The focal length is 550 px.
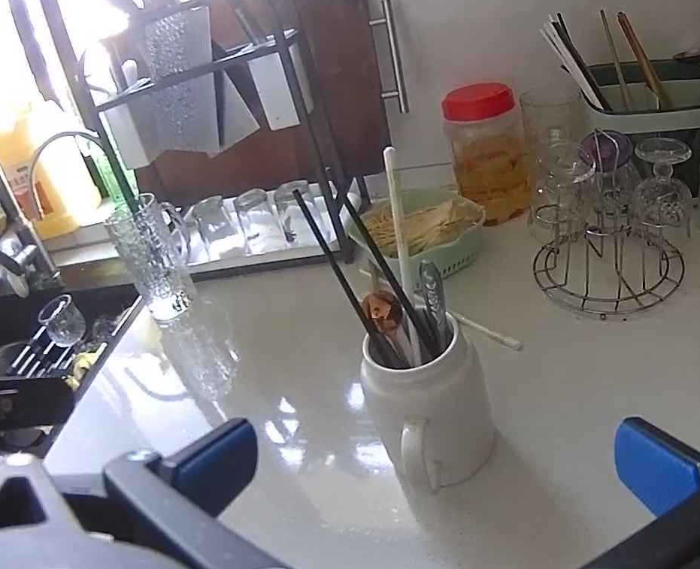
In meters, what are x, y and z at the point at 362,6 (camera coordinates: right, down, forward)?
(0.007, -0.365, 0.668)

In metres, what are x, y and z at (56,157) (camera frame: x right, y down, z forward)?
(-0.614, -0.256, 1.014)

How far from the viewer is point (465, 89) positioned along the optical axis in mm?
694

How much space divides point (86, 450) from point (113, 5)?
540 millimetres

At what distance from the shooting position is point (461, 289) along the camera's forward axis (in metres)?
0.631

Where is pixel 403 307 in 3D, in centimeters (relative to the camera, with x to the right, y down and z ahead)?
(3.9, 1.7, 40.4)

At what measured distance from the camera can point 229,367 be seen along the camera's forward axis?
0.636 m

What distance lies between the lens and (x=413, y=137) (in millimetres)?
798

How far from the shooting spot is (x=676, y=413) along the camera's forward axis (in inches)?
15.89

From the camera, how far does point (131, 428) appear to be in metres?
0.595

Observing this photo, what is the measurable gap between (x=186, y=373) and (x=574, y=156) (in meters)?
0.511

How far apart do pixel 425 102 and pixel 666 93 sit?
334 millimetres

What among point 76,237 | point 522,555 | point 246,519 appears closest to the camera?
point 522,555

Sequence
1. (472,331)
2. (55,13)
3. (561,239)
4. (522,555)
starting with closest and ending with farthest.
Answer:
(522,555) < (472,331) < (561,239) < (55,13)

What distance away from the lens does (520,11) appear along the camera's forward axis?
0.646 meters

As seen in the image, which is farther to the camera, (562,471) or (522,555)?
(562,471)

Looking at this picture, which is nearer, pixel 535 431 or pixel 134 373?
pixel 535 431

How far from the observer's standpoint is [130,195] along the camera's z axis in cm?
75.7

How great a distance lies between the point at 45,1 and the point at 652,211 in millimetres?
1123

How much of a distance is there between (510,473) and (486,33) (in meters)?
0.559

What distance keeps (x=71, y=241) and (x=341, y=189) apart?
706 mm

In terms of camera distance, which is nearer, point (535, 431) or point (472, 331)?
point (535, 431)

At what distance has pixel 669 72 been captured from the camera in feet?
1.956
